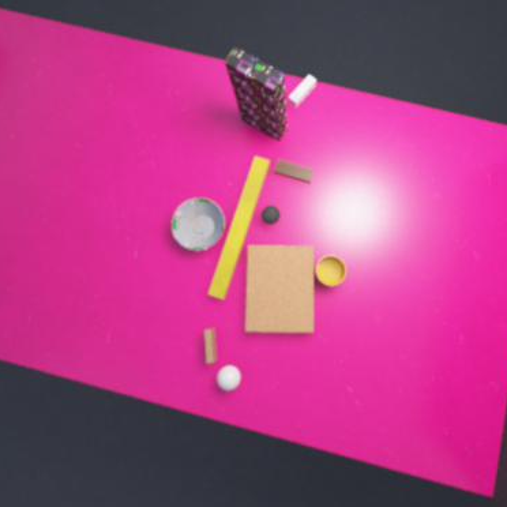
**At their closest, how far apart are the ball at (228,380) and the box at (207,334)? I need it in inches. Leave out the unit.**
0.8

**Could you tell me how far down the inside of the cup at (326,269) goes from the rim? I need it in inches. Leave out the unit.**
1.5

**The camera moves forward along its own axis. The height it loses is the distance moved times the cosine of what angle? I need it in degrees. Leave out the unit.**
8

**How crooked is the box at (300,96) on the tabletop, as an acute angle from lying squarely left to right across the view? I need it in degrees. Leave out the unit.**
49

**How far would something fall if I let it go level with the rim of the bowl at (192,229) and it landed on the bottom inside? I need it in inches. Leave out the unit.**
1.6

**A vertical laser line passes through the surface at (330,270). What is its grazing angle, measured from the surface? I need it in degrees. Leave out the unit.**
89

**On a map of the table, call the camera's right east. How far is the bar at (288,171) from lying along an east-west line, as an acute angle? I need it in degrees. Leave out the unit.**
17

